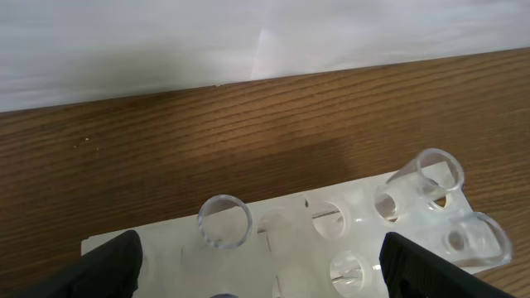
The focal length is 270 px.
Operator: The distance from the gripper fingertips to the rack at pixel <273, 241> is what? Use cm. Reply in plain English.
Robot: About 1.8 centimetres from the rack at pixel <273, 241>.
